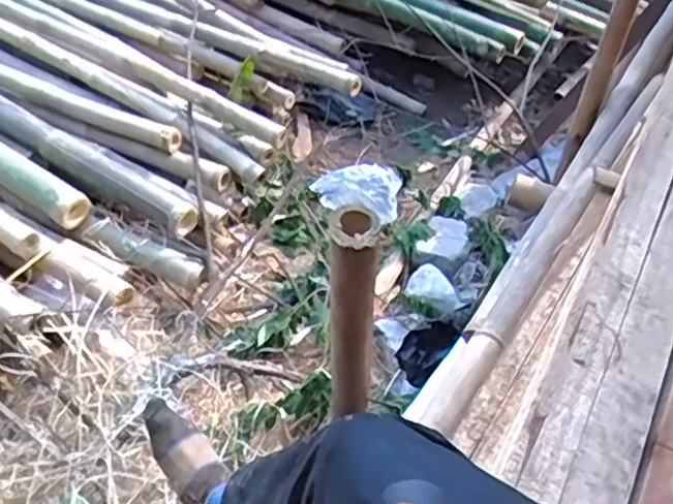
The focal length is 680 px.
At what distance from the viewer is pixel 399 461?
473mm

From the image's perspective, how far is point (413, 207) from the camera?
1.896 metres

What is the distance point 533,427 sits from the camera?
1.897 feet

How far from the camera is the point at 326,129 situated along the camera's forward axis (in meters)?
2.111

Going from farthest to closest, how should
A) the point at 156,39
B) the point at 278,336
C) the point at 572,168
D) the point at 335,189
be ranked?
the point at 156,39 → the point at 335,189 → the point at 278,336 → the point at 572,168

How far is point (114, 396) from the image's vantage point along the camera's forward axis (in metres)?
1.233

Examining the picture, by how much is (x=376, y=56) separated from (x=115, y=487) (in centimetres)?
154.7

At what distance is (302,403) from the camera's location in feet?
4.349

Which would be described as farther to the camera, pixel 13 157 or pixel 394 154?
pixel 394 154

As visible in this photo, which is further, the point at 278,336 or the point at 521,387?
the point at 278,336

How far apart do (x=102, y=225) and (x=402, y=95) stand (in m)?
1.098

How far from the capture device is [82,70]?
1.840 metres

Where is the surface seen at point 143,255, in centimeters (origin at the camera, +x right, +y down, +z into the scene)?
(-44.2, 0.8, 155.7)

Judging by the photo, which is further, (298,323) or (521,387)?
(298,323)

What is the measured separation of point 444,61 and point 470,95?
18.7 centimetres

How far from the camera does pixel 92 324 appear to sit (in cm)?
143.6

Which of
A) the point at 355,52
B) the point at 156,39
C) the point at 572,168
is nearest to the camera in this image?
the point at 572,168

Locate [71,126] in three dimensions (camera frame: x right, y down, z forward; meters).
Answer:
(-0.688, -0.327, 1.771)

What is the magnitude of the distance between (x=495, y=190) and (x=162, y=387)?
1.161 metres

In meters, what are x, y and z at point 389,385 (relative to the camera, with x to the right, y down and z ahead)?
(0.118, 0.299, 1.519)

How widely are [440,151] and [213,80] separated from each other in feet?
2.405

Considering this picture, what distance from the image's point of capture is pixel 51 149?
1656mm

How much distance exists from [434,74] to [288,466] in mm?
1818
